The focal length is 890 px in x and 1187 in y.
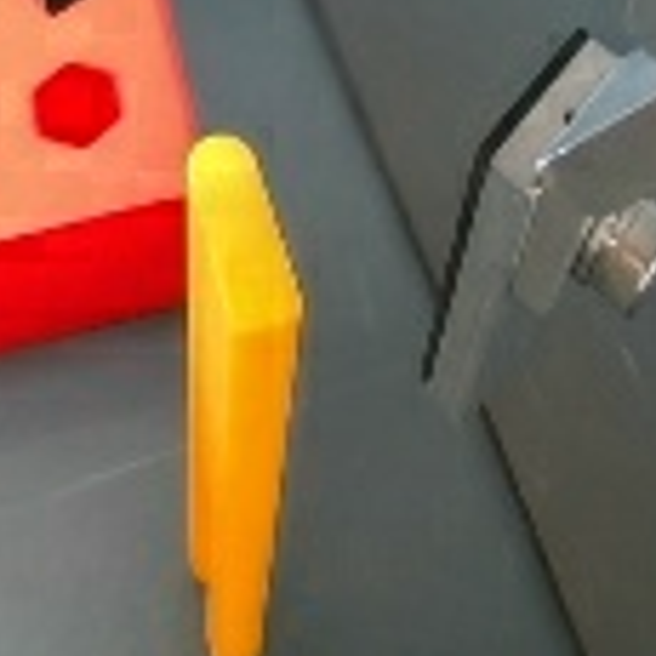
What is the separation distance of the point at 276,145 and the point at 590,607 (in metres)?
0.194

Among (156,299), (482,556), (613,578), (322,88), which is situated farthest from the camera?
(322,88)

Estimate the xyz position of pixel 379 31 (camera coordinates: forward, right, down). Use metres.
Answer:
(0.403, 0.022, -0.100)

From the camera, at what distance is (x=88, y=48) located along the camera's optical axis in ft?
1.122

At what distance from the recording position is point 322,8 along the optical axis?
0.429m

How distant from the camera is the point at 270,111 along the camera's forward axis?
408 mm

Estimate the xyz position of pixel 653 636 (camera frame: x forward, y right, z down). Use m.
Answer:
(0.292, 0.100, 0.072)

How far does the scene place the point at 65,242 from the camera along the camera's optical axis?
30.9 centimetres

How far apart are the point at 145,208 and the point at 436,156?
4.96 inches

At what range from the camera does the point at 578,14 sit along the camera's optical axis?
34.1 cm

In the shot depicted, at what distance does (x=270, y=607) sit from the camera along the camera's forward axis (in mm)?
306

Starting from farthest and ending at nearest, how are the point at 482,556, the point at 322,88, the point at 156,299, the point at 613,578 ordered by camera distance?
the point at 322,88, the point at 156,299, the point at 482,556, the point at 613,578

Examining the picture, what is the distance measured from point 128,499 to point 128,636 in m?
0.038

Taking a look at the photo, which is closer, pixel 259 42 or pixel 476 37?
pixel 476 37

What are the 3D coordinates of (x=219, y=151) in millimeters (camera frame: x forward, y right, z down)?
(189, -23, -28)

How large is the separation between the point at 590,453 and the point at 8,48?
0.243 m

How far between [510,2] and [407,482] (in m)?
0.148

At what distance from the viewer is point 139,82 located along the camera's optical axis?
336mm

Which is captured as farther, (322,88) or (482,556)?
(322,88)

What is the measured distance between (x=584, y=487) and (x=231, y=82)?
0.681 feet

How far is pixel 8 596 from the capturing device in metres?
0.295

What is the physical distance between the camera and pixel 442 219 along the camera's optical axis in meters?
0.365

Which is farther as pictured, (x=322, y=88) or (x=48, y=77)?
(x=322, y=88)
